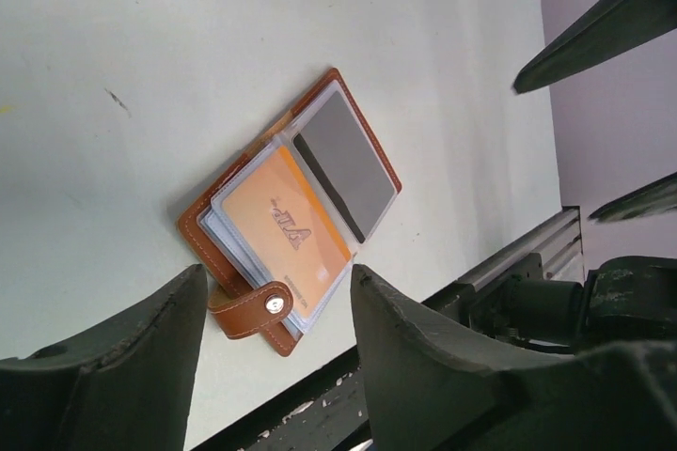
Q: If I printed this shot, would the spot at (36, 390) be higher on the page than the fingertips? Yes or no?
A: No
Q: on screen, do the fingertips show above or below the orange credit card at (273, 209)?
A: Below
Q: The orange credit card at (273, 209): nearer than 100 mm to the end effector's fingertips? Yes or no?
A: Yes
